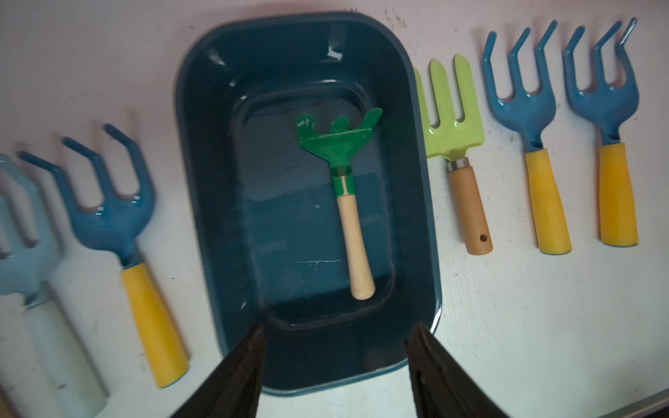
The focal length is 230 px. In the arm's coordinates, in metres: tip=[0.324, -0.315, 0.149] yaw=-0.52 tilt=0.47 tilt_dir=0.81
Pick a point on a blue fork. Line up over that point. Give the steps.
Blue fork: at (607, 105)
Where the gripper would land: (318, 259)
Offset right in the picture ≈ 0.306 m
Offset up in the picture ≈ 0.146 m
Picture right, in the arm's axes = (cos(yaw), sin(yaw)) = (cos(-0.52), sin(-0.52)) = (0.868, -0.497)
Picture up, in the arm's axes = (-sin(yaw), cos(yaw)) = (0.497, 0.868)
Move = offset right · picture right + offset up · picture up = 0.306 · (0.868, -0.497) + 0.146 · (0.497, 0.868) = (0.338, -0.025) m
Goal = tip + move = (0.324, -0.315) + (0.338, -0.025) = (0.662, -0.340) m
Distance to move = √(0.338² + (-0.025)²) = 0.339 m
Lined up before the move (within 0.02 m)? 0.339 ≥ 0.02, so no
